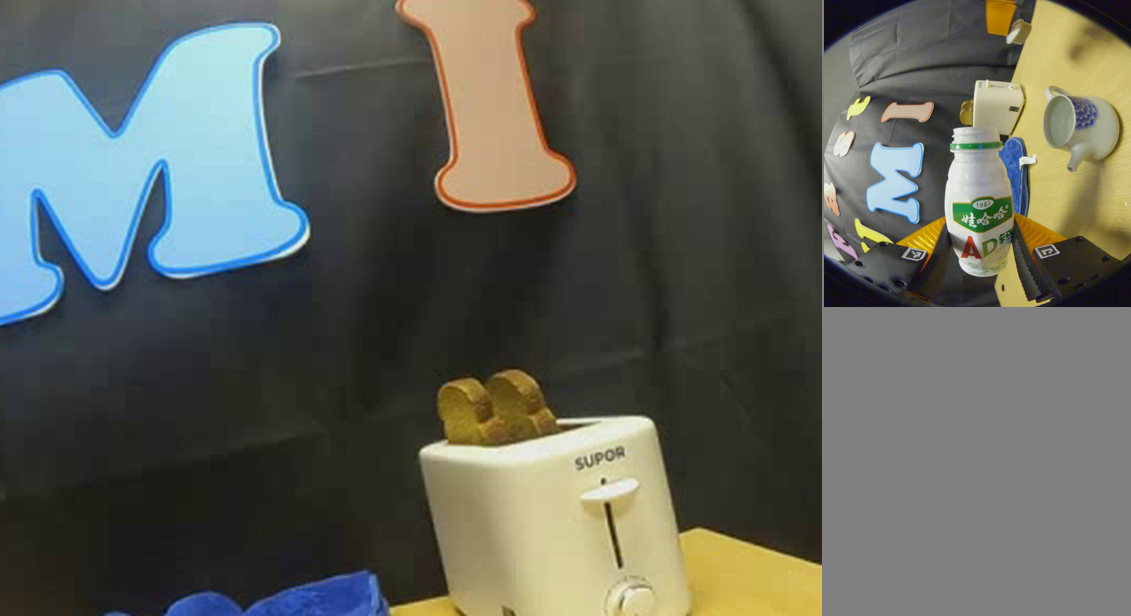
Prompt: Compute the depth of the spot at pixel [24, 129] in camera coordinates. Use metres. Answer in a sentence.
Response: Its depth is about 0.665 m.

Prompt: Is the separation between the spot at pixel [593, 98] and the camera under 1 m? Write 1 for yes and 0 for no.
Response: 1

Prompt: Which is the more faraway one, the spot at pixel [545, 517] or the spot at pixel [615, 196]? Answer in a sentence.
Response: The spot at pixel [615, 196] is farther.

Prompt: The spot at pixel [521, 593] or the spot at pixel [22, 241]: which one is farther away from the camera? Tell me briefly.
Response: the spot at pixel [22, 241]

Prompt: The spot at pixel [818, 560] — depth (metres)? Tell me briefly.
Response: Maybe 0.559 m.

